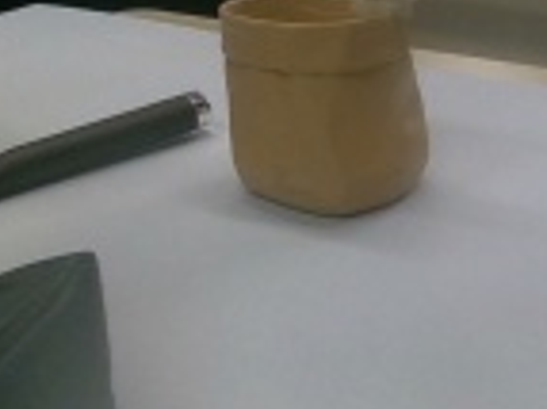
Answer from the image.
Pixel (216, 384) lies at a distance from the cup seen at (327, 101) of about twelve centimetres.
How much farther pixel (174, 258) is than pixel (28, 368) from the camera: twenty-five centimetres.
From the viewpoint of this photo, pixel (480, 326) is twenty-six centimetres away.
The extra depth of pixel (525, 43) over pixel (418, 261) is one hundred twenty-eight centimetres.
